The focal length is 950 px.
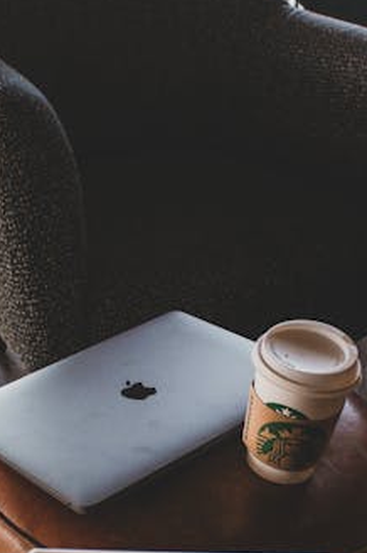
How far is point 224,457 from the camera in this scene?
91 centimetres

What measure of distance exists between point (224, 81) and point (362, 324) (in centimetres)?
59

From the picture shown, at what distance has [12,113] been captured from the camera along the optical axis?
1.30 metres

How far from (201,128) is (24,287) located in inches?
27.4

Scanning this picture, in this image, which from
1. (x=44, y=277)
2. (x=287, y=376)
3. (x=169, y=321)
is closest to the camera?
(x=287, y=376)

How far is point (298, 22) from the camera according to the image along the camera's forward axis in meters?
1.82

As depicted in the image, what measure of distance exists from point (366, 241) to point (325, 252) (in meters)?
0.08

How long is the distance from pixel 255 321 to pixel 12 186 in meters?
0.40

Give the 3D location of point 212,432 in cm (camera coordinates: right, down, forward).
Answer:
(3, 15, 91)

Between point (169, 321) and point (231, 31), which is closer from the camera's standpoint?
point (169, 321)

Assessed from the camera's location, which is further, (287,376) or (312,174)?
(312,174)

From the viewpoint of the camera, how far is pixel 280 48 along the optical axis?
5.97ft

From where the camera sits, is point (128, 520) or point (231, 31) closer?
point (128, 520)

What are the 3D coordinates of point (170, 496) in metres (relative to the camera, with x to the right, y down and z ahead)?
(-0.01, 0.20, 0.86)

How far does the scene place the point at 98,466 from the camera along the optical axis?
846 millimetres

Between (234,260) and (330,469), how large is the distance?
557 mm

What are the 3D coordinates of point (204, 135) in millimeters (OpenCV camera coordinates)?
(41, -269, 1905)

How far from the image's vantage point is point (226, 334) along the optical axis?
3.52 feet

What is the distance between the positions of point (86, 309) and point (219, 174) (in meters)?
0.51

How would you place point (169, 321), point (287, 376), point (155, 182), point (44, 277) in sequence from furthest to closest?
point (155, 182), point (44, 277), point (169, 321), point (287, 376)

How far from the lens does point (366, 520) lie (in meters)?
0.86

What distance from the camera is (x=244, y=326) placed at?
142cm

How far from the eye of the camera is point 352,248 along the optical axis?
150 centimetres
